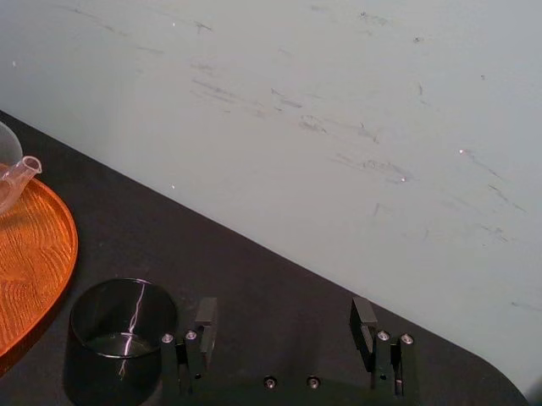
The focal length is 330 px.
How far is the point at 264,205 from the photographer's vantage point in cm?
42.6

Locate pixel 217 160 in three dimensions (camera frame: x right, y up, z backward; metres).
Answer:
(-0.071, 0.061, -0.425)

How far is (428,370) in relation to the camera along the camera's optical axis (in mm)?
352

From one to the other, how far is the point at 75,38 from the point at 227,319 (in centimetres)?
40.5

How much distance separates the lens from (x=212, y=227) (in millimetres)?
437

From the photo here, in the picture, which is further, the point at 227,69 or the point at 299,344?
the point at 227,69

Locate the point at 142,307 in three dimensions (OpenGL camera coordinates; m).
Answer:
(-0.097, -0.074, -0.248)

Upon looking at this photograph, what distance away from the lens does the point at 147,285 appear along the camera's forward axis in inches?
9.50

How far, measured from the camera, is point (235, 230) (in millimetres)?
453

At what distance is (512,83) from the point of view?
305 millimetres

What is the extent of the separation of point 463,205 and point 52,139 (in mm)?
556

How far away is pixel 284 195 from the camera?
414 millimetres

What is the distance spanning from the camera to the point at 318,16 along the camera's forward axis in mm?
335

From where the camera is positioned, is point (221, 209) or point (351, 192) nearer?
point (351, 192)

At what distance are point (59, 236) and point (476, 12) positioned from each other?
440 millimetres

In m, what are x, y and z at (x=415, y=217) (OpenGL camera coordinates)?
(0.161, -0.011, -0.375)

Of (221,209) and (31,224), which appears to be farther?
(221,209)

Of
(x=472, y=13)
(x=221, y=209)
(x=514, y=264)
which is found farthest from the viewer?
(x=221, y=209)

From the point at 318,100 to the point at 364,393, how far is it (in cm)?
30.5

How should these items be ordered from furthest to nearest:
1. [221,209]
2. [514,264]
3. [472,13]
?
[221,209] → [514,264] → [472,13]

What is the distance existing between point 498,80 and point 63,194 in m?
0.474

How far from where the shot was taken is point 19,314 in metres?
0.242

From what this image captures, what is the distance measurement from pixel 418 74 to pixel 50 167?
44.9 centimetres
